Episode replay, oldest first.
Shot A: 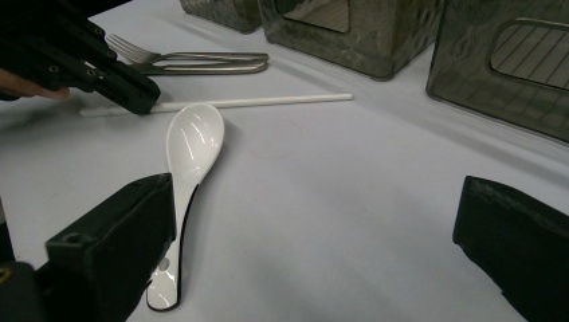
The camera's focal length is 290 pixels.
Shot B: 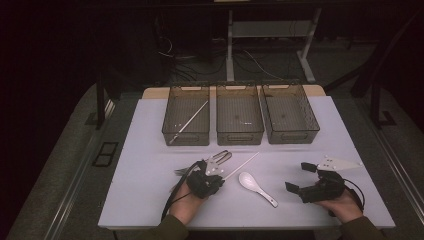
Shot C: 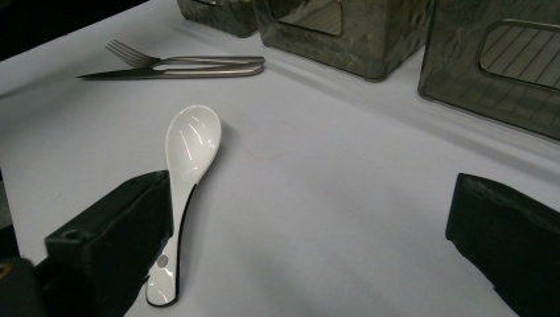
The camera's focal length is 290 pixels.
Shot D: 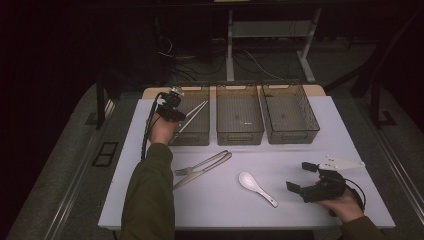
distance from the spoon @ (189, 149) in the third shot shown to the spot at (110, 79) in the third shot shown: 201 millimetres
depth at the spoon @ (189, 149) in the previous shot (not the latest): 202 millimetres
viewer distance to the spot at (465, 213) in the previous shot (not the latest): 75 millimetres
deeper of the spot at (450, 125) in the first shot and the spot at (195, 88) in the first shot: the spot at (195, 88) in the first shot
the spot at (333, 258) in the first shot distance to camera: 143 millimetres
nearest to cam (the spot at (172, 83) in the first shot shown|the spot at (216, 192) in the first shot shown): the spot at (216, 192) in the first shot shown
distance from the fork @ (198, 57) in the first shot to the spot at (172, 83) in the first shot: 45 millimetres
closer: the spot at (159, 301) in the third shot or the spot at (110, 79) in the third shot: the spot at (159, 301) in the third shot
